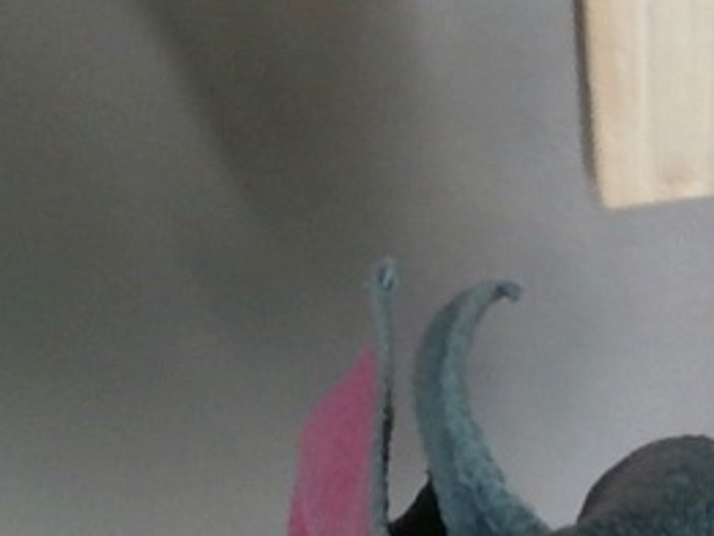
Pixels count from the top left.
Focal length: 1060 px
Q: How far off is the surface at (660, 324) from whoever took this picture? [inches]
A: 16.4 inches
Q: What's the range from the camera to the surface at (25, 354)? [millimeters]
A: 423 millimeters
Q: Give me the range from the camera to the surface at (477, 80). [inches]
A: 14.0 inches
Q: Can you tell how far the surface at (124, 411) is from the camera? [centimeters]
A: 44.0 centimeters
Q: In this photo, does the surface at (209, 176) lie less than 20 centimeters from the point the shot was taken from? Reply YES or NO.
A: NO
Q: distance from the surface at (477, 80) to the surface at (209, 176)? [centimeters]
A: 9.5 centimeters
